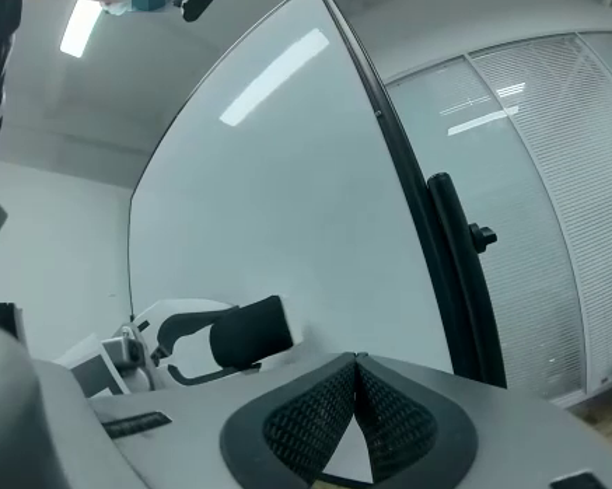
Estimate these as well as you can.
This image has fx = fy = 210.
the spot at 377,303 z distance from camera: 6.8 inches
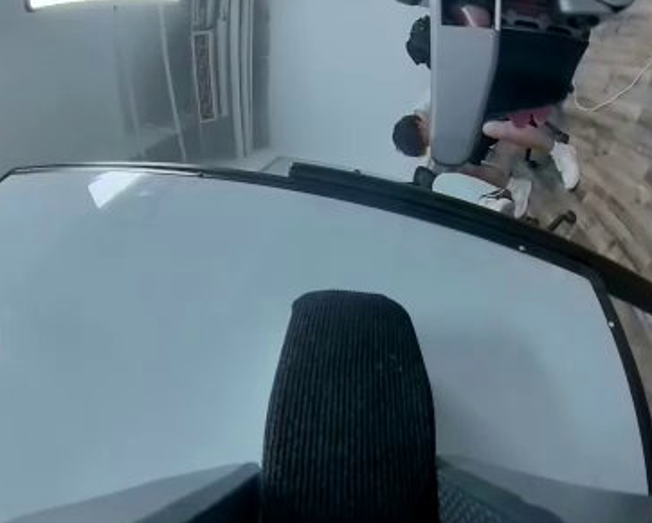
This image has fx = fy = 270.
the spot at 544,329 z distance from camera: 6.1 inches
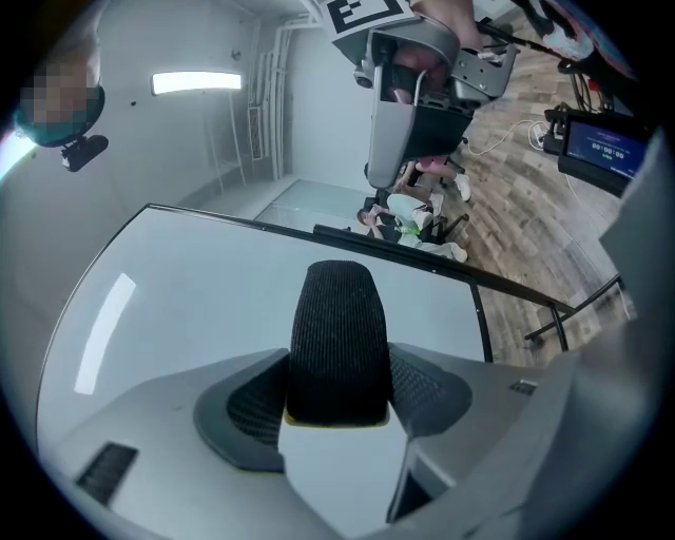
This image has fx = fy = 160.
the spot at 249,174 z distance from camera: 103.3 inches
